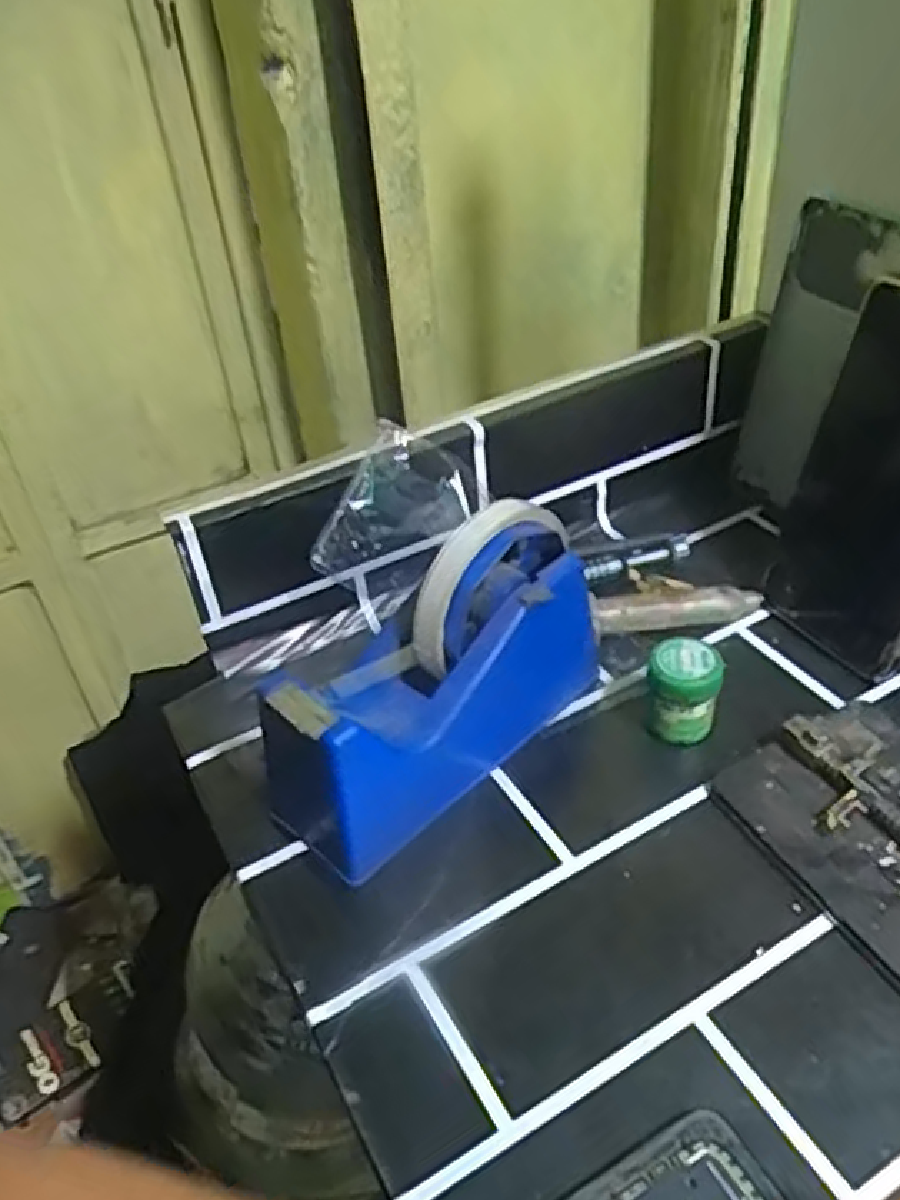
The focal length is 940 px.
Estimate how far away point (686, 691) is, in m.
0.403
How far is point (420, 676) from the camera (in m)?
0.369
